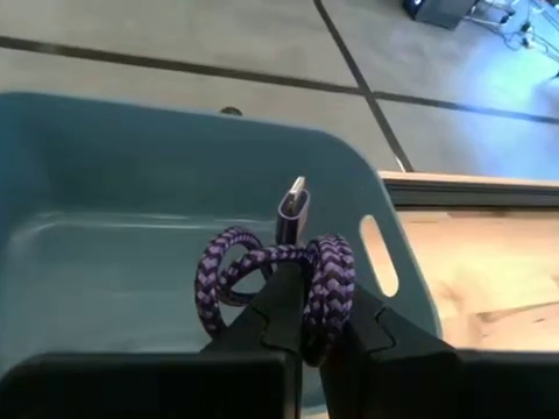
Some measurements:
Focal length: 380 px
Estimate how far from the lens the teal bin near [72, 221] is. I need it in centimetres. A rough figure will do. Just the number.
21
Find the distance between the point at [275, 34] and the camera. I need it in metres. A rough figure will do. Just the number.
2.28
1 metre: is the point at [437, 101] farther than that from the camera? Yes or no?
Yes.
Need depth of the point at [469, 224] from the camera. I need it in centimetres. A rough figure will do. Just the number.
35
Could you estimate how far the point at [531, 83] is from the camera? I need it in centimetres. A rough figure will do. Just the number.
320
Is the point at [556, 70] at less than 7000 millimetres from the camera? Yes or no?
Yes.
